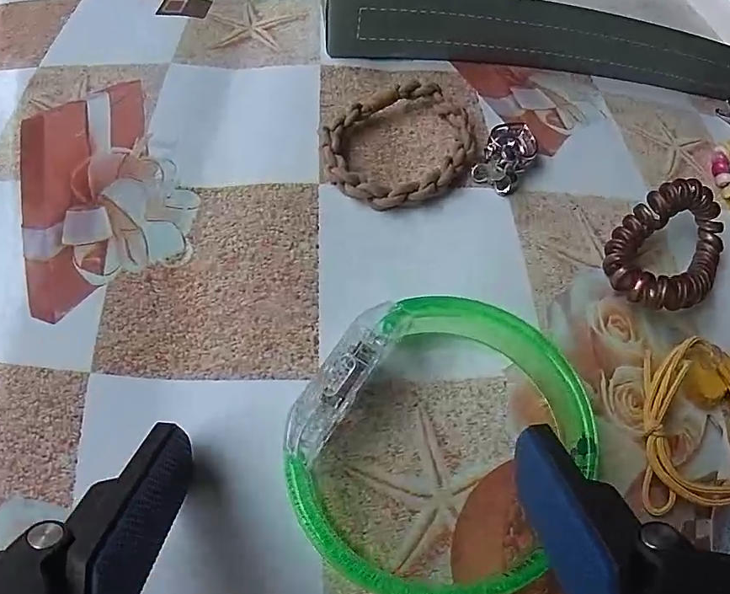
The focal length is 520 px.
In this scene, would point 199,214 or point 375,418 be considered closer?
point 375,418

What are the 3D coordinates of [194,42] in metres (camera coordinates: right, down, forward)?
(-0.073, -0.110, 0.197)

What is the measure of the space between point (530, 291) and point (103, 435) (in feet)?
0.414

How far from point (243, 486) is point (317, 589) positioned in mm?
30

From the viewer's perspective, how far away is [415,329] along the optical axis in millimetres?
135

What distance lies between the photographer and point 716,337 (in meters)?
0.150

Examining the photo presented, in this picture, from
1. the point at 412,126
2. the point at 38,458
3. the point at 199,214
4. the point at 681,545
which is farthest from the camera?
the point at 412,126

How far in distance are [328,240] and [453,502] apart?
0.270 ft

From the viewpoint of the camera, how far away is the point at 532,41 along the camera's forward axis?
0.644 feet

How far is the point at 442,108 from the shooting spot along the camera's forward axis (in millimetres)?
180

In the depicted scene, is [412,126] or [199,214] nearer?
[199,214]

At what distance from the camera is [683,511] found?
119 mm

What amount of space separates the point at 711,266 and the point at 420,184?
10.5 centimetres

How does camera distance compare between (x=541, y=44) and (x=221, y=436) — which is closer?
(x=221, y=436)

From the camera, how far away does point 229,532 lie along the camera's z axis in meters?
0.111

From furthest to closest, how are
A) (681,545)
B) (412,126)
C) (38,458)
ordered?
(412,126), (38,458), (681,545)

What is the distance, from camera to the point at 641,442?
0.129m

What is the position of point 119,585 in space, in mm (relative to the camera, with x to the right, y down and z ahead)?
(-41, 49, 70)

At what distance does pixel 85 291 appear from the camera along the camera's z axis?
0.135 metres

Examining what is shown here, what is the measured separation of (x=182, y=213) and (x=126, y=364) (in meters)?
0.052

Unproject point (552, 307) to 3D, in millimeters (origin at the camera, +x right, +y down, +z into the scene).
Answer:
(56, 3, 149)

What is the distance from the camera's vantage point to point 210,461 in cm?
11.9

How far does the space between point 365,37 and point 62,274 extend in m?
0.144
